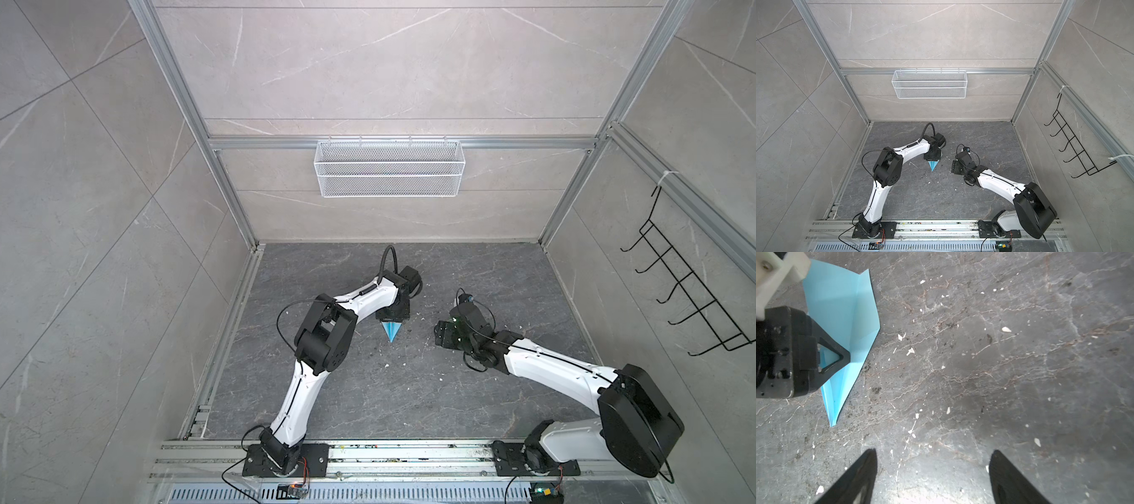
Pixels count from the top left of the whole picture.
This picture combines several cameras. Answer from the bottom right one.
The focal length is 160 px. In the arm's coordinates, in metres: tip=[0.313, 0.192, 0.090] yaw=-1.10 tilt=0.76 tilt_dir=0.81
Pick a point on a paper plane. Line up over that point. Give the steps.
Paper plane: pixel (847, 316)
Spot straight below the gripper: (954, 435)
Offset right in the picture ≈ -0.146 m
Offset up in the picture ≈ 0.147 m
Picture right, in the arm's axes = (cos(yaw), sin(yaw)) = (cos(-1.10), sin(-1.10)) = (0.454, -0.891)
Picture up, in the arm's axes = (-sin(yaw), cos(yaw)) = (0.891, 0.454)
Move = offset right × picture right + offset up × picture up = -0.146 × (0.454, -0.891) + 0.147 × (0.891, 0.454) = (0.065, 0.197) m
New position = tip + move = (0.313, 0.192) + (0.065, 0.197) = (0.378, 0.389) m
Length of the move = √(0.065² + 0.197²) = 0.207 m
Lined up before moving (within 0.02 m)? 0.207 ≥ 0.02, so no
